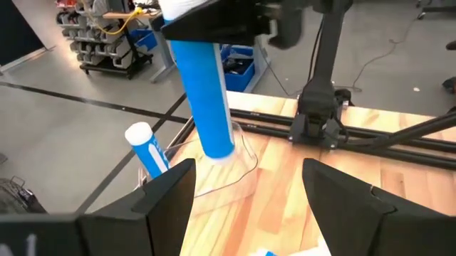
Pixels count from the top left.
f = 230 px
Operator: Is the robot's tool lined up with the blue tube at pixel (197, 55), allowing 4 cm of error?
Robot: no
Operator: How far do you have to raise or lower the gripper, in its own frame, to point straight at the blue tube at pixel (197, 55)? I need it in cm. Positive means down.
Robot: -4.7
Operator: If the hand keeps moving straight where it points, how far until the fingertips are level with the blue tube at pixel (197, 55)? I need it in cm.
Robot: 14.3
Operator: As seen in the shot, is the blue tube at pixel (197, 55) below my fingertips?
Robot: no
